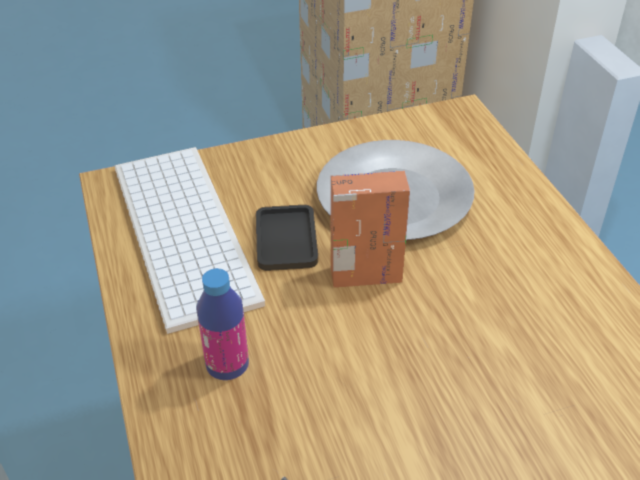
- From where this photo was taken, how far away is the tray at <286, 237> in inches?
- 45.4 inches
- The keyboard at <183, 234> or the bottle at <222, 327>, farther from camera?
- the keyboard
- Looking at this photo, what's the depth of the box at <368, 228> in inches?
- 40.0 inches
- Please compare the point at <492, 267> and the point at <399, 68> and say which is nearer to the camera.
- the point at <492, 267>
- what depth is the point at <175, 223> at
(in inches)
- 45.6 inches
- Let me know the depth of the point at <209, 354>. (in inches)
- 37.3 inches
